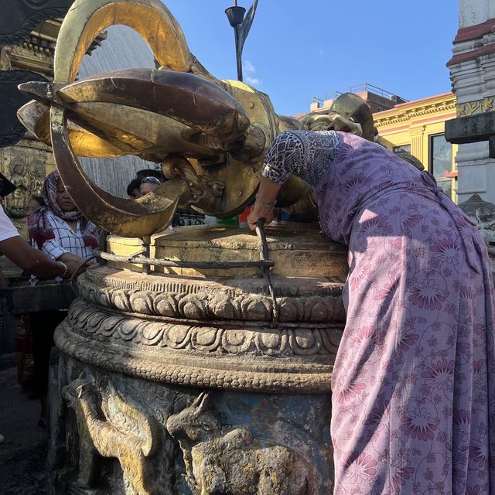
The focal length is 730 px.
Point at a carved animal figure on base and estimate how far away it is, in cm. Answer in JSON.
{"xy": [234, 457], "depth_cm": 247.6}
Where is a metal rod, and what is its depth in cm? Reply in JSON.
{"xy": [187, 263], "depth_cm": 269.4}
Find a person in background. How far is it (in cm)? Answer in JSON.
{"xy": [63, 247], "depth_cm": 428.2}
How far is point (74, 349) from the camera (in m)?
2.825
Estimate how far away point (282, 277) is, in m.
2.708
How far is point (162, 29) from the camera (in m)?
2.932
